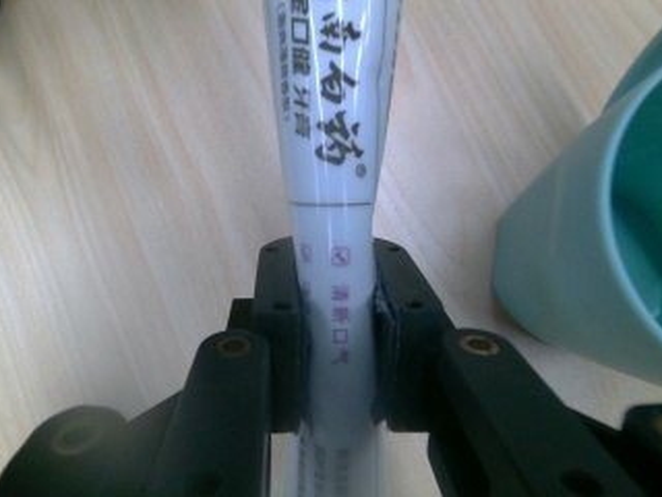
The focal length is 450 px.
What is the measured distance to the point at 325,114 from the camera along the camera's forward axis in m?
0.071

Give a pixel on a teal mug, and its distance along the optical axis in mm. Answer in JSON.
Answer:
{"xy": [638, 239], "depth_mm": 196}

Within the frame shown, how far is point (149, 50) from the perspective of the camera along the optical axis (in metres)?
0.222

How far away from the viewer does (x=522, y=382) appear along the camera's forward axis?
64mm

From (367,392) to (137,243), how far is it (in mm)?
156

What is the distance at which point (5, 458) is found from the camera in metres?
0.191

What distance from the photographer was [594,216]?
10.6cm

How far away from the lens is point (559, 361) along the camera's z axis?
19.6 cm

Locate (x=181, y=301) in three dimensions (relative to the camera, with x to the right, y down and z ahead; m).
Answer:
(-0.069, 0.024, 0.201)

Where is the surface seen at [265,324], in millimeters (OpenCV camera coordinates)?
(-11, 13, 75)

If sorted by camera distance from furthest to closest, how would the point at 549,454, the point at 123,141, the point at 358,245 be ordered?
the point at 123,141, the point at 358,245, the point at 549,454

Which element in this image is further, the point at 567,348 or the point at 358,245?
the point at 567,348

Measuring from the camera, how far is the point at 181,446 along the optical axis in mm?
50

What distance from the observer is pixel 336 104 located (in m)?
0.071

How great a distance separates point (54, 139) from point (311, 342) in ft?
0.661

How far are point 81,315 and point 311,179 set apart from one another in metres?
0.174

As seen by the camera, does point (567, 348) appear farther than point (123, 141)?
No

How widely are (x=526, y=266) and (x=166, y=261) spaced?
0.149m
